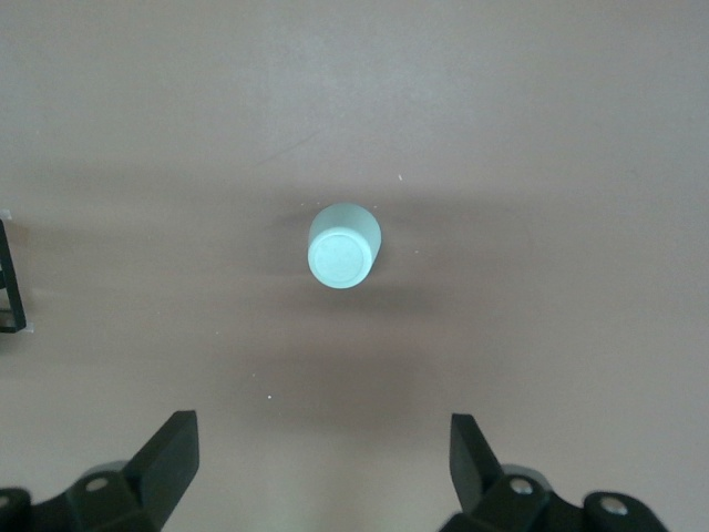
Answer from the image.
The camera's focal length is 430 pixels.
What's the approach distance from the fingertips to the light blue tapered plastic cup (millimetres)?
Answer:
212 mm ahead.
Tell me the sideways offset of the light blue tapered plastic cup relative to the end effector. In millimetres, please.
Answer:
About 3 mm to the right.
To aim straight at the light blue tapered plastic cup, how far up or down in the gripper's own frame should the gripper travel (millimetres)?
Answer:
Go 65 mm up.
